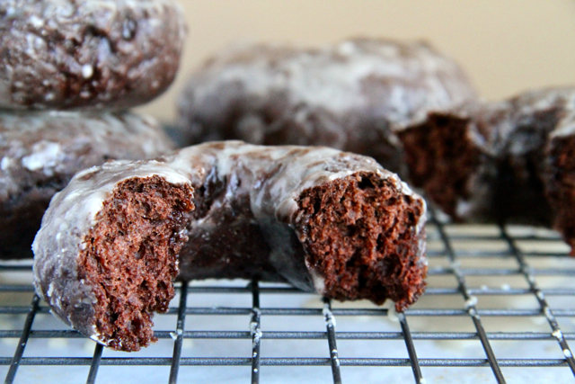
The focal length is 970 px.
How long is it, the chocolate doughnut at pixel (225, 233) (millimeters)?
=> 78 mm
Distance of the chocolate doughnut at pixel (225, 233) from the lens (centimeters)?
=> 20 cm
